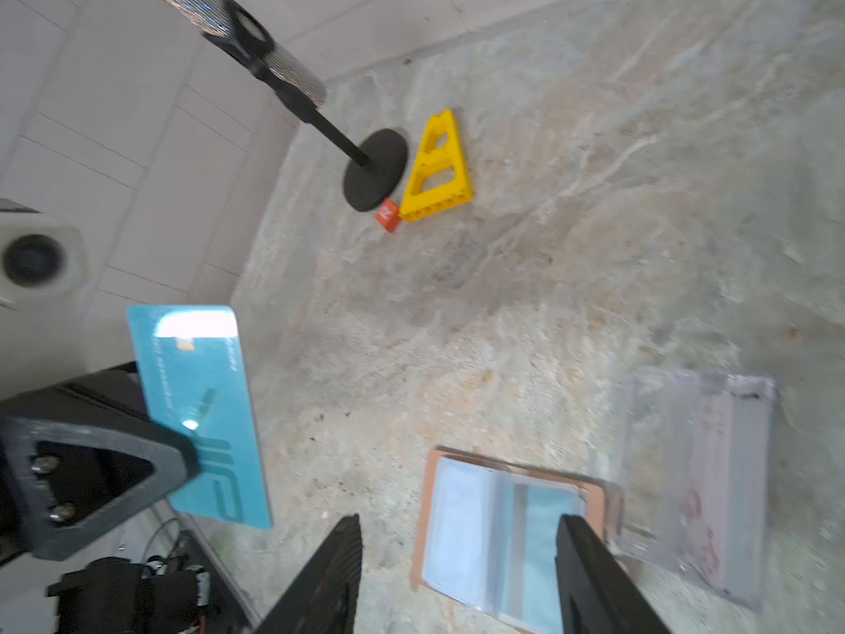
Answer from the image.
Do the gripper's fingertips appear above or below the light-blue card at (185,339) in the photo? below
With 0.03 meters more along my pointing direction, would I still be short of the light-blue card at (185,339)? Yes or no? yes
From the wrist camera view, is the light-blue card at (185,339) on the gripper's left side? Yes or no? yes
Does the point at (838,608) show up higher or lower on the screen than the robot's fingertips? lower
